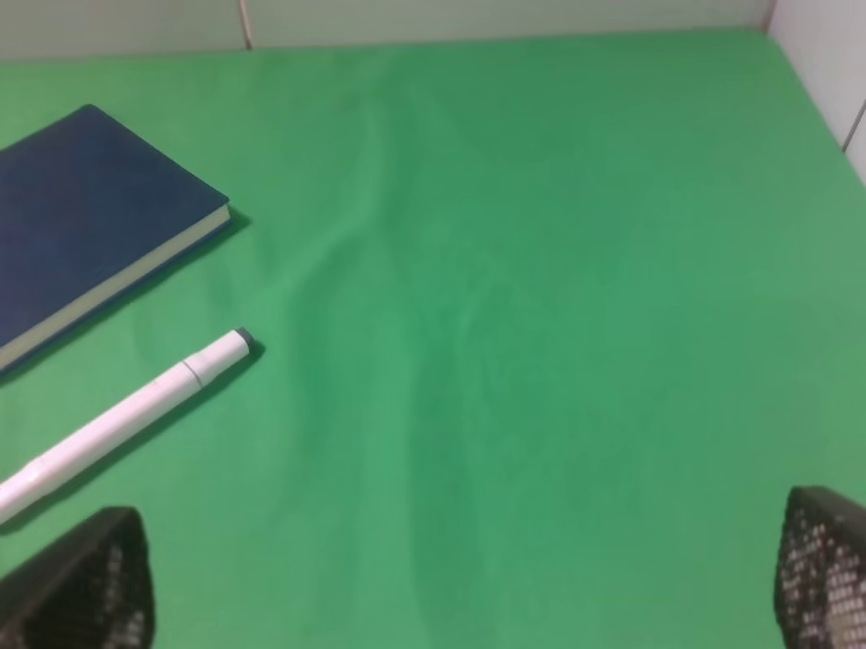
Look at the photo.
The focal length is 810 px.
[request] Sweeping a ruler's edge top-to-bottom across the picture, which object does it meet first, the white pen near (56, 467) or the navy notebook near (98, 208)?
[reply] The navy notebook
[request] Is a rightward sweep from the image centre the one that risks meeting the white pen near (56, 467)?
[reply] No
